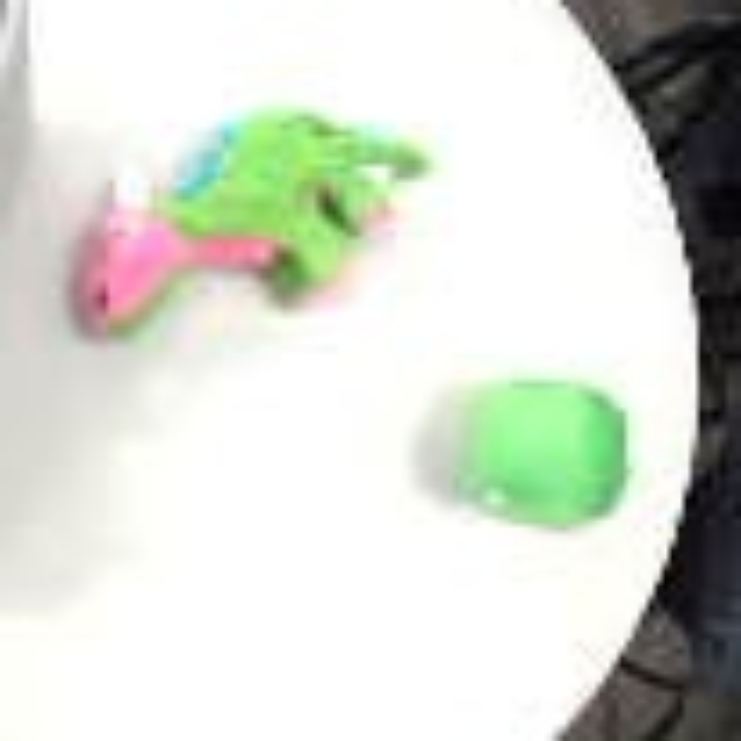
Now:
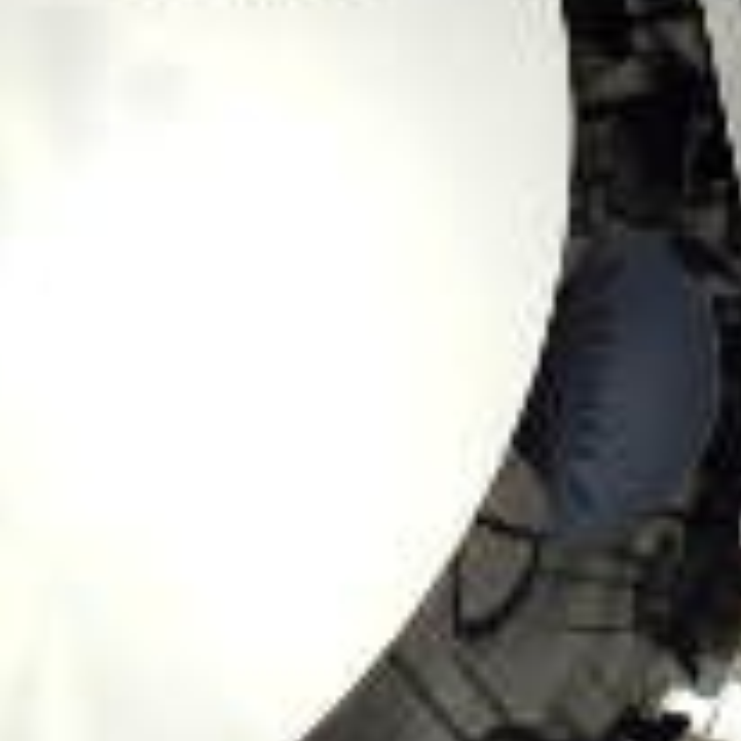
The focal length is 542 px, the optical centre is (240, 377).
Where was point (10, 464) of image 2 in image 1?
[395, 594]
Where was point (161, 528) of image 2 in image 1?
[451, 633]
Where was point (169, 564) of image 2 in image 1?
[451, 653]
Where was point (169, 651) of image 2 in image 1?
[443, 705]
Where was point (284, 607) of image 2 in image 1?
[502, 690]
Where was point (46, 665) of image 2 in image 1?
[387, 702]
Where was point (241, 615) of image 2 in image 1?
[480, 690]
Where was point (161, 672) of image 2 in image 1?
[437, 718]
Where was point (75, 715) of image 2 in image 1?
[392, 736]
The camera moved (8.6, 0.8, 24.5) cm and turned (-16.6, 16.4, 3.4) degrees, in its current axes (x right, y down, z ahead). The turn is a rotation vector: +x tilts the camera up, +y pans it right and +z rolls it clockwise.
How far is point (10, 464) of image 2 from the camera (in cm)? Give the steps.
Match in image 1: (395, 594)
Lens distortion: too large to triangulate
Depth ≈ 18.4 cm
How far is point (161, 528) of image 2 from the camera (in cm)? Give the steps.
Match in image 1: (451, 633)
Lens distortion: too large to triangulate
Depth ≈ 22.5 cm
